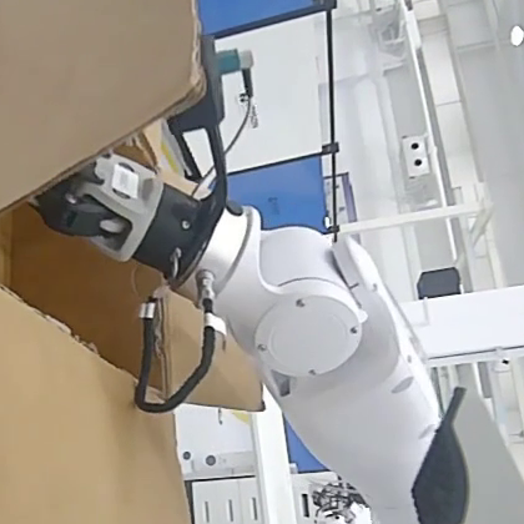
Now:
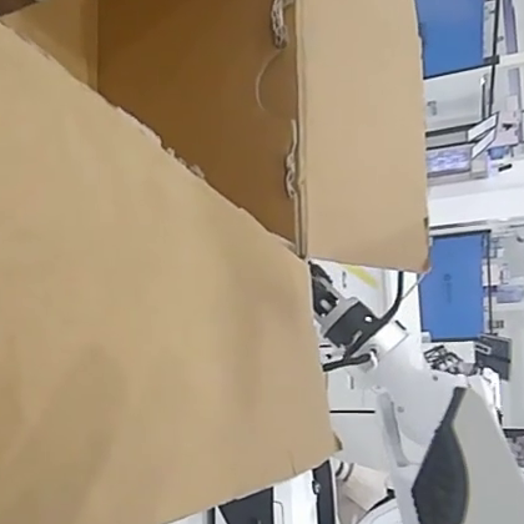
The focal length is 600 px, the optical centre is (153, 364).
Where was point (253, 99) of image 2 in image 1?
[131, 286]
